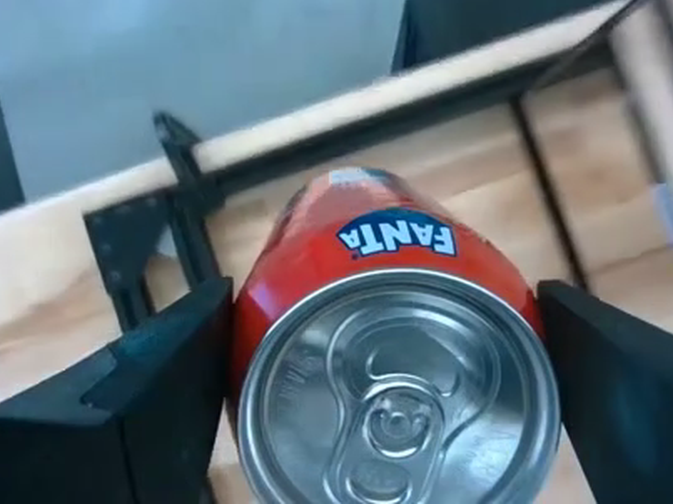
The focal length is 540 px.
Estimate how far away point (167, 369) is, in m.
0.069
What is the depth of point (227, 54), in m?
1.241
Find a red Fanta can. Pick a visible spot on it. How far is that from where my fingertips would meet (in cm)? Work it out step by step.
Where the fingertips would meet: pixel (387, 303), depth: about 11.0 cm
Red Fanta can: pixel (393, 389), depth: about 8.8 cm
Ahead = object depth - fingertip depth = 8.8 - 11.0 = -2.2 cm
Right of the fingertips: about -0.1 cm
Down from the fingertips: about 1.0 cm
Straight-line distance = sqrt(ahead^2 + right^2 + down^2) = sqrt((-2.2)^2 + (-0.1)^2 + 1.0^2) = 2.4 cm
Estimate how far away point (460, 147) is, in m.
0.388
